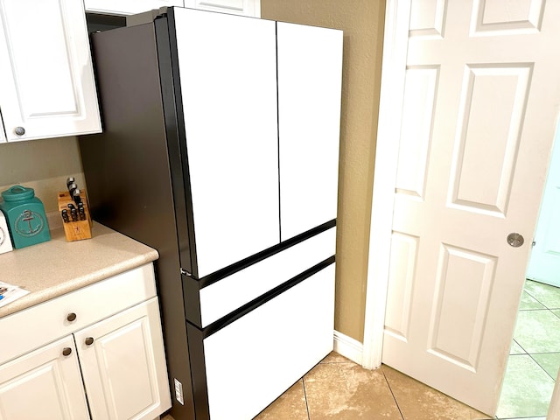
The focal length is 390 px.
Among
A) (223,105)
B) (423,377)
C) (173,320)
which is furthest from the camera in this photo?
(423,377)

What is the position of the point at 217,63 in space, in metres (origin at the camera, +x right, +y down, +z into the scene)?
(-0.21, -0.50, 1.32)

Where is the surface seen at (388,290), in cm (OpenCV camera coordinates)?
(58, 43, 211)

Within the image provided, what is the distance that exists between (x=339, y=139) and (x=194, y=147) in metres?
0.93

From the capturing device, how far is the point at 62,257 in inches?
61.4

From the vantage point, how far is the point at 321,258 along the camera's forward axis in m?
2.05

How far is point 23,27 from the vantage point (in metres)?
1.36

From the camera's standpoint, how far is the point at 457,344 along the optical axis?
1928 millimetres

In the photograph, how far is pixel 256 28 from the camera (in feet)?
4.63

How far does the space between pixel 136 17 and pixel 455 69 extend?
127 cm

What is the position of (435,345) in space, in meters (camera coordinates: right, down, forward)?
(0.80, 0.70, 2.02)

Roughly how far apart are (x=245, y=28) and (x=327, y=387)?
1795 mm

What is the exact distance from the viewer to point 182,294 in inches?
60.8

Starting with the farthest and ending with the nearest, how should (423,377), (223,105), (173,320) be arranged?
(423,377) > (173,320) > (223,105)

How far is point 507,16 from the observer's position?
4.83ft

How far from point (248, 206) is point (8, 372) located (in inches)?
38.5

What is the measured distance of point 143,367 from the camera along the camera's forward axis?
1.68 metres

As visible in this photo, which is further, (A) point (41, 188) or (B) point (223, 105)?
(A) point (41, 188)

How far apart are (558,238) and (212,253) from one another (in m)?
2.73

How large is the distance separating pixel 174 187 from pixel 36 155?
0.84 m

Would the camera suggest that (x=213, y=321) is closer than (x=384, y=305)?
Yes

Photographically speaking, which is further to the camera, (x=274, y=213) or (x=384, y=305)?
(x=384, y=305)

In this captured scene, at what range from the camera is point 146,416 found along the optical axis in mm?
1733
